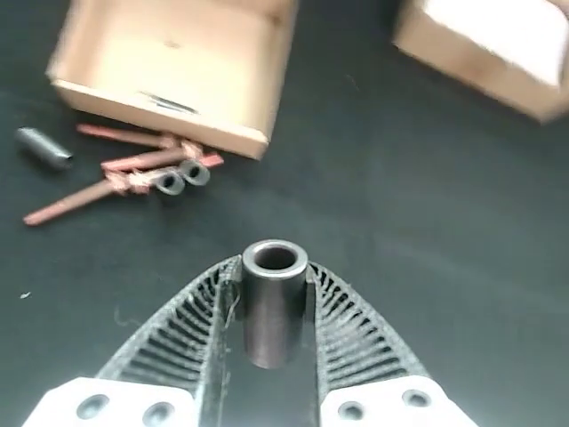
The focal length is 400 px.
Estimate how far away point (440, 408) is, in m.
0.075
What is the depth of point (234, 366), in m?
0.314
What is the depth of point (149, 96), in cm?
34.8
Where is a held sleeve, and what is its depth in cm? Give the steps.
Position in the image: (274, 321)
Edge pixels: (274, 240), (274, 367)
Size in the image = 367 - 240 = 127 px
Physical size ≈ 4.2 cm
Depth = focal length × physical size / size in the image = 400 × 4.2 / 127 = 13.2 cm
